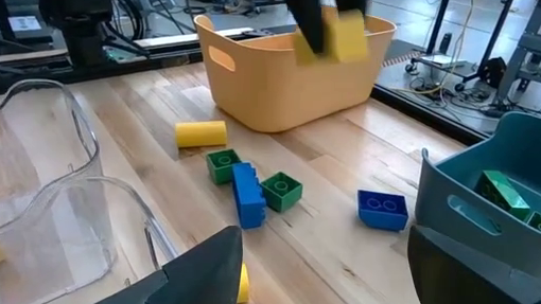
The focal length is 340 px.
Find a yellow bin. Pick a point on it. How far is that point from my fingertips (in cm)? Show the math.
Where the fingertips would meet: pixel (324, 240), depth ≈ 10.9 cm
Yellow bin: pixel (288, 81), depth ≈ 41.5 cm
Forward = object depth − fingertip depth = 41.5 − 10.9 = 30.6 cm
Right of the fingertips ≈ -1.5 cm
Down from the fingertips ≈ -14.2 cm
Total distance = √(forward² + right² + down²) = √(30.6² + (-1.5)² + (-14.2)²) = 33.8 cm
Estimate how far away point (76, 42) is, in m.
0.53
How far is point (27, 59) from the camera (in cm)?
57.0
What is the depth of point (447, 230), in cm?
30.6
